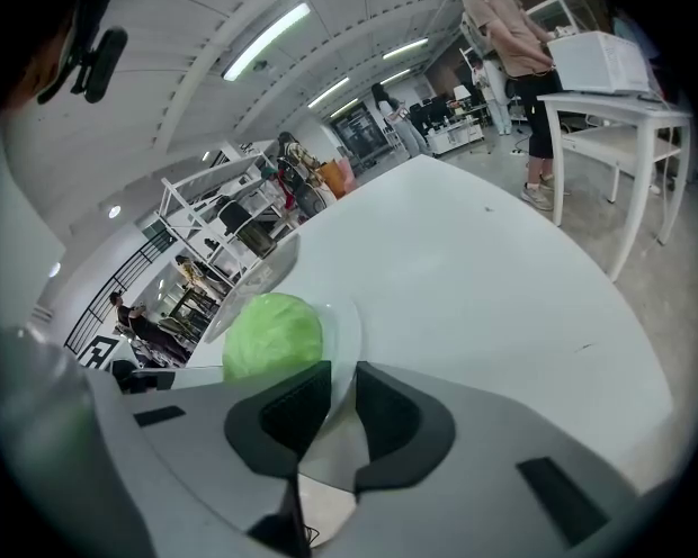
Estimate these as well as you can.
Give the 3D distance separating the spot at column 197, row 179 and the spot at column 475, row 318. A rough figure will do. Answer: 265 cm.
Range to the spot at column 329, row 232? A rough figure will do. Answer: 36 cm.
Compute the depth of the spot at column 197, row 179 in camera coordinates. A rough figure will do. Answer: 145 cm.
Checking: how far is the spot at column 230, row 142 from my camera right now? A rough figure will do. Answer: 237 cm.
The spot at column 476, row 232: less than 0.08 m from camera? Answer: No.
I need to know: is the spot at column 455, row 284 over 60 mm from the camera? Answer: Yes.
